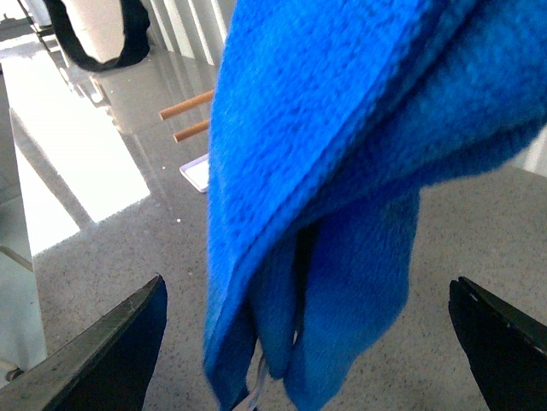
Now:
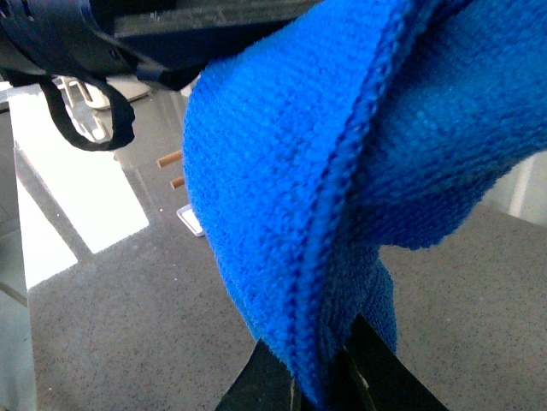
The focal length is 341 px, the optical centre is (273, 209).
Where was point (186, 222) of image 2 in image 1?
[190, 178]
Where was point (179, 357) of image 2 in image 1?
[185, 307]
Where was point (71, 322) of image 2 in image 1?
[76, 275]
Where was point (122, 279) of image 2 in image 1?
[126, 234]
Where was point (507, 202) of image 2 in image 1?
[522, 157]
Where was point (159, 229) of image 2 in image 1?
[162, 187]
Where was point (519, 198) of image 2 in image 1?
[536, 151]
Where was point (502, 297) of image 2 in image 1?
[515, 249]
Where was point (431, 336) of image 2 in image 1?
[442, 286]
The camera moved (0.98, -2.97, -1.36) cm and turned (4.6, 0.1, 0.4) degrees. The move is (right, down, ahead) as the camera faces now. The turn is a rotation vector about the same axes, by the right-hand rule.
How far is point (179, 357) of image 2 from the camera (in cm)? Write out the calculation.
In image 1: (185, 307)
Lens distortion: small
Corrected for the turn = (185, 307) rotated by (-4.6, -0.1, -0.4) degrees = (183, 338)
Shift in y = 338 - 357 = -19 px
Pixels from centre = 338 - 209 = 129 px
Depth = (focal length × move down - pixels from centre × move ahead) / shift = (341 × (-2.97) - 129 × (-1.36)) / (-19) = (-1012.77 - (-175.44)) / (-19) = -837.33 / (-19) = 44.1 cm
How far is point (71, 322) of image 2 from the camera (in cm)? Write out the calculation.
In image 1: (76, 275)
Lens distortion: small
Corrected for the turn = (76, 275) rotated by (-4.6, -0.1, -0.4) degrees = (72, 305)
Shift in y = 305 - 322 = -17 px
Pixels from centre = 305 - 209 = 96 px
Depth = (focal length × move down - pixels from centre × move ahead) / shift = (341 × (-2.97) - 96 × (-1.36)) / (-17) = (-1012.77 - (-130.56)) / (-17) = -882.21 / (-17) = 51.9 cm
